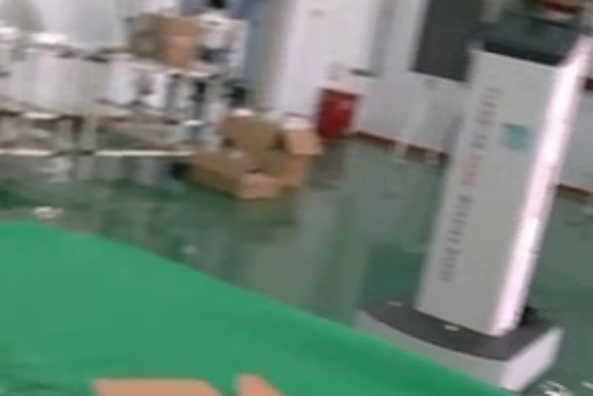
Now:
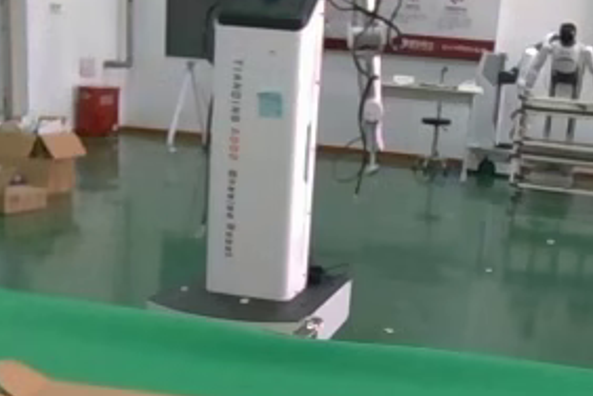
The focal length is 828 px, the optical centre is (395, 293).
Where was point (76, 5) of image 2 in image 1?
[336, 12]
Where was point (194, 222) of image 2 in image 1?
[409, 236]
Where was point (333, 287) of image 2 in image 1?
[540, 330]
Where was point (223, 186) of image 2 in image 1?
[452, 210]
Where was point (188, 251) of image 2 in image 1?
[396, 263]
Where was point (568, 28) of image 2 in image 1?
out of view
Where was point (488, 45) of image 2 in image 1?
out of view
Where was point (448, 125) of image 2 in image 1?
out of view
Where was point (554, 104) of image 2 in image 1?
out of view
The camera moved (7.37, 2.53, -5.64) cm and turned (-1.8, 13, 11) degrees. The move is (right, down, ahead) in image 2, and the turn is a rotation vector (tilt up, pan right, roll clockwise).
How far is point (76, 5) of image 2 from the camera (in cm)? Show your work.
Same point in image 1: (336, 12)
Lens distortion: small
With the camera's turn undone = (336, 12) rotated by (1.8, -13, -11) degrees = (80, 4)
Parallax in x = 80 - 76 = 4 px, too small to triangulate
Depth ≈ 654.2 cm
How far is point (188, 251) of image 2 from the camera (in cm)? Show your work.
Same point in image 1: (396, 263)
Lens distortion: small
With the camera's turn undone = (396, 263) rotated by (1.8, -13, -11) degrees = (197, 255)
Parallax in x = 197 - 188 = 9 px, too small to triangulate
Depth ≈ 419.3 cm
